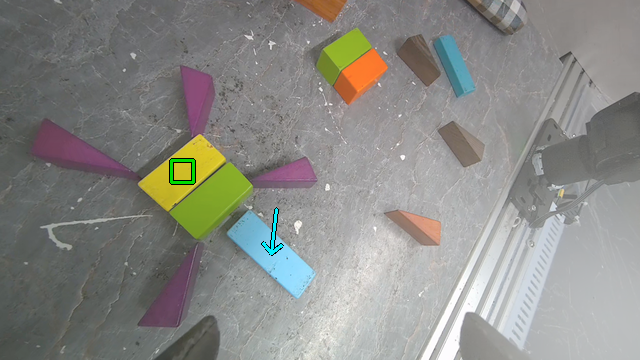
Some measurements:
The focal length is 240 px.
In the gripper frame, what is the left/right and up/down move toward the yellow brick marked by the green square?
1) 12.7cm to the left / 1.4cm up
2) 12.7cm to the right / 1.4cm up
1
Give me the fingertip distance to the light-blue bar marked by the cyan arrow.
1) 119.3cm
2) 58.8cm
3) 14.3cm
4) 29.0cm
3
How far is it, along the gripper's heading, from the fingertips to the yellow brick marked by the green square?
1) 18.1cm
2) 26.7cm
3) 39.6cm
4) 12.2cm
4
